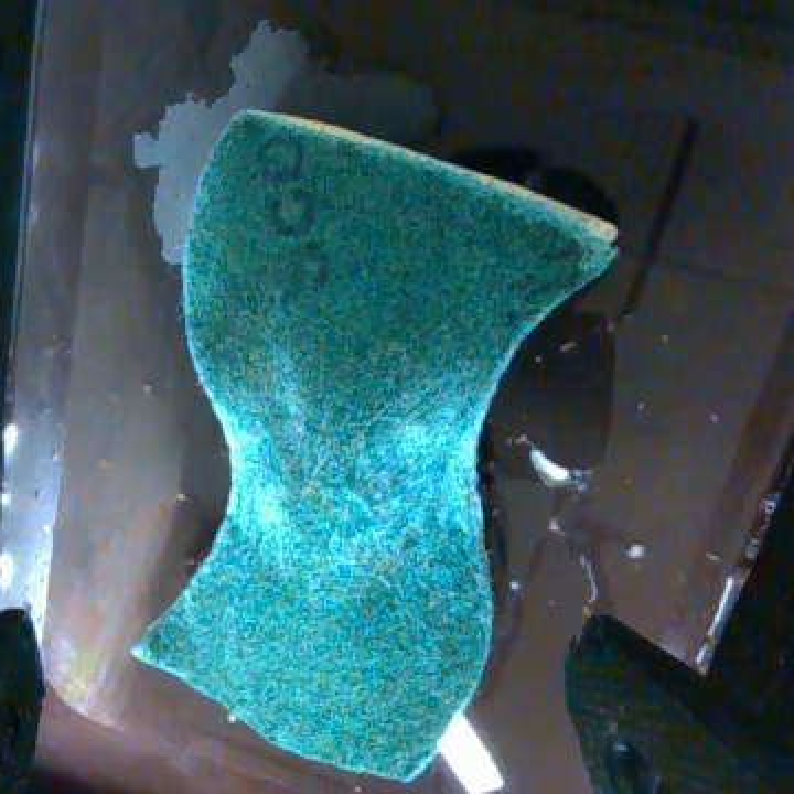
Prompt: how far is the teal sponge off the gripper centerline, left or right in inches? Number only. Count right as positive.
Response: +0.4

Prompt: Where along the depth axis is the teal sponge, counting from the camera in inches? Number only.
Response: 4.9

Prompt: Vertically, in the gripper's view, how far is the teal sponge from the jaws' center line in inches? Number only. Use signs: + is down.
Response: -0.6

